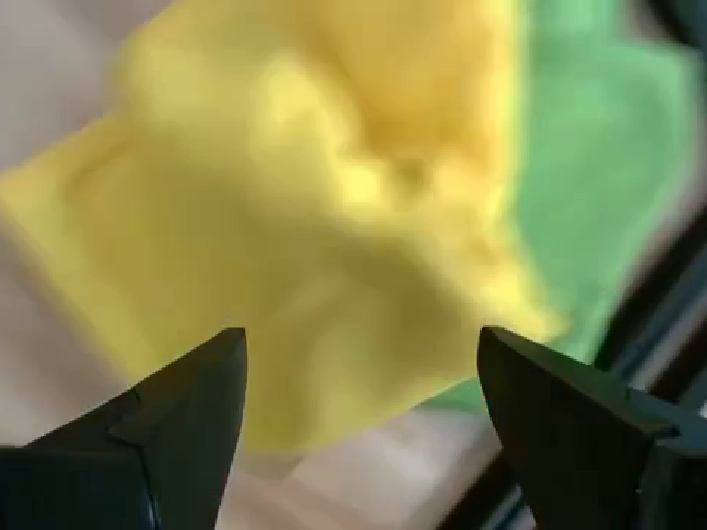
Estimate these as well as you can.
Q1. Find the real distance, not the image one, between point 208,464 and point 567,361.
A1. About 6.6cm.

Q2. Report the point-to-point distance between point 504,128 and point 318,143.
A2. About 6.6cm.

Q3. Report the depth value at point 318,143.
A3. About 14.6cm.

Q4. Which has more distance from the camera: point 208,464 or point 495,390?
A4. Point 495,390.

